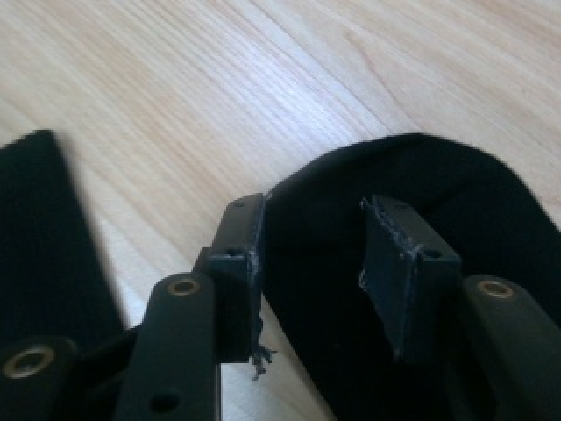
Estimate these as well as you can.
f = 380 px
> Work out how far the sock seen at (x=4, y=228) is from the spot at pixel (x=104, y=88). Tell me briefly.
Approximately 6.3 centimeters.
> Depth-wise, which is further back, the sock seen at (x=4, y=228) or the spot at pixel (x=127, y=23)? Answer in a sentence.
The farther one is the spot at pixel (x=127, y=23).
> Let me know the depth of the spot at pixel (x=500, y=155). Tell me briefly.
Roughly 12.6 centimeters.
